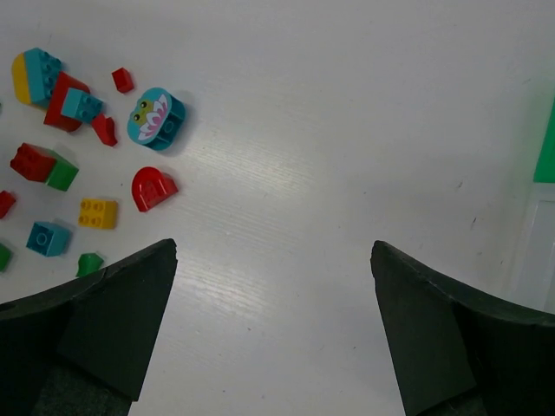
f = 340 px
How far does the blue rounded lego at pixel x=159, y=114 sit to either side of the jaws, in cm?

12.6 cm left

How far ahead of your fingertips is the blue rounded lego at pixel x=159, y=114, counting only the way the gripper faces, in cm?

about 21.6 cm

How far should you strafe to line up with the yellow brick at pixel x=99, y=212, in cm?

19.9 cm left

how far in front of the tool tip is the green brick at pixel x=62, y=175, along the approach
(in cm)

about 19.6 cm

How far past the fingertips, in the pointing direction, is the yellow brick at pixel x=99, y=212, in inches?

about 5.9 in

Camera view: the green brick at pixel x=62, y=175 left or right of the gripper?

left

